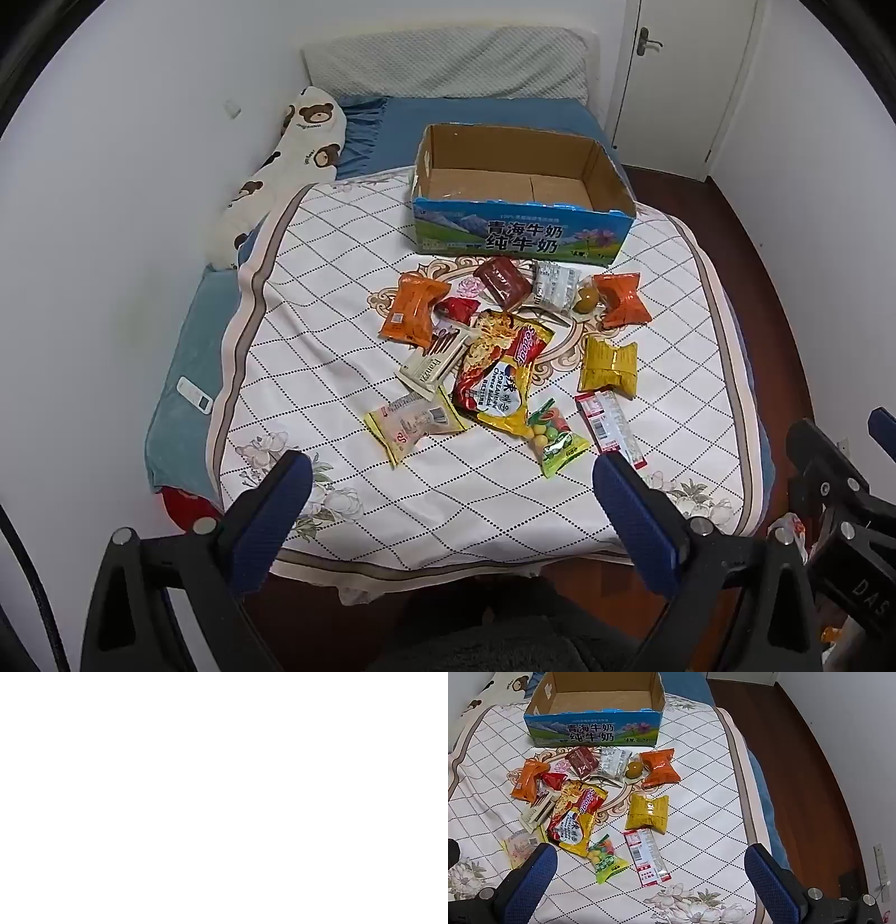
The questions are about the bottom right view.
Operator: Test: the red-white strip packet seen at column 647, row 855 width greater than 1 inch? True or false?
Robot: true
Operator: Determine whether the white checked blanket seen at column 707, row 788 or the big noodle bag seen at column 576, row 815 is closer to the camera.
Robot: the big noodle bag
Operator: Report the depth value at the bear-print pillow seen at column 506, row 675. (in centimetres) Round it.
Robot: 123 centimetres
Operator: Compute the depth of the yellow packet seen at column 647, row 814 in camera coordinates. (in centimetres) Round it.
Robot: 47 centimetres
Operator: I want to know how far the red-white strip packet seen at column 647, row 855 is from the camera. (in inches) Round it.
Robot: 17 inches
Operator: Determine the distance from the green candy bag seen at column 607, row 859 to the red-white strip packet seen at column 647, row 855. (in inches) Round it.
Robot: 3 inches
